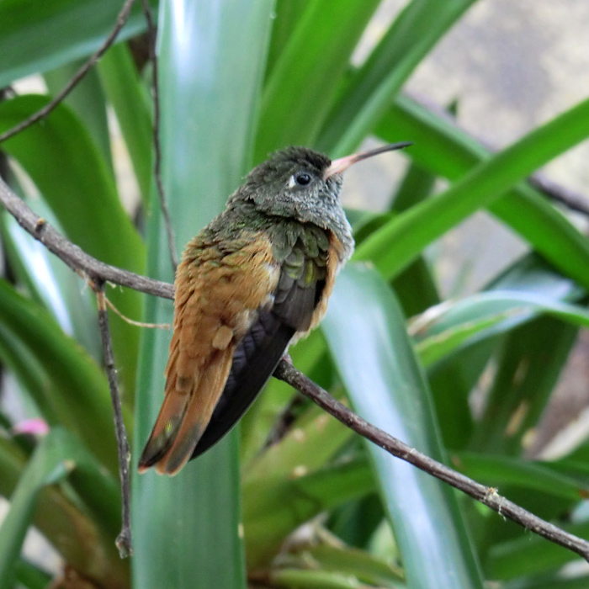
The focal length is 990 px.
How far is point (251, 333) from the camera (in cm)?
20.3
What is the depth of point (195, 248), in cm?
21.3
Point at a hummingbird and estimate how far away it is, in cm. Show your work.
Location: (250, 296)
Edge pixels: (159, 470), (323, 155)
Size in pixels = √((323 - 159)² + (470 - 155)²) = 355 px
Physical size ≈ 7.5 cm
Depth = focal length × physical size / size in pixels = 990 × 7.5 / 355 = 20.9 cm
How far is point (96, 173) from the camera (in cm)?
24.2
